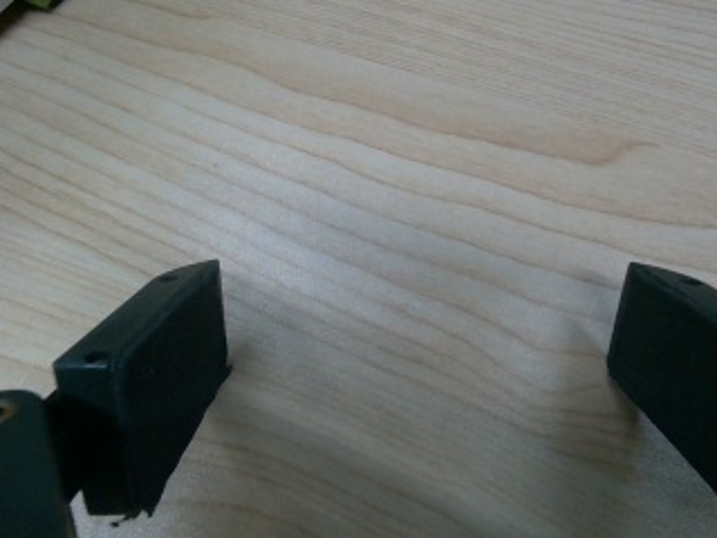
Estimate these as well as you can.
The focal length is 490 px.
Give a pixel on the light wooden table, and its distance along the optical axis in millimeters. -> x=433, y=135, 129mm
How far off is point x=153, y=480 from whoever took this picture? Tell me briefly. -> That's 66mm.
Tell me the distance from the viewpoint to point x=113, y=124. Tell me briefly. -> About 134mm.
